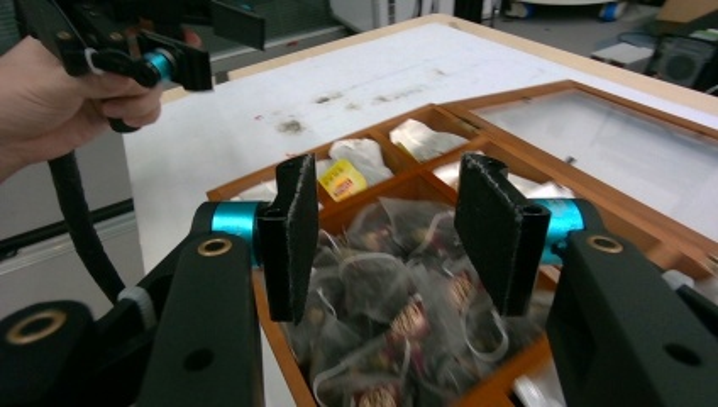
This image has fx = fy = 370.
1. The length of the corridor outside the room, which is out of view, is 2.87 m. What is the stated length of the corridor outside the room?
2.87 m
2. The spot at 226,163 is it farther from camera than the tea bags at 385,312? Write 1 for yes and 0 for no.
1
3. The spot at 490,117 vs the spot at 121,82: is the first one nearer the camera? Write 1 for yes and 0 for no.
0
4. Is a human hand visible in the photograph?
Yes, a human hand is visible.
5. How far from the camera would you say the spot at 90,292 is?
1044 millimetres.
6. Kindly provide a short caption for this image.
Gripper above a wooden box of bags
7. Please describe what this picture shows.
A robotic gripper with two black fingers is positioned above a compartmented wooden box filled with mesh bags and white packets on a white table, while a hand holds another device at the upper left.
8. Is the spot at 356,24 more distant from the camera than 4000 millimetres? Write 1 for yes and 0 for no.
0
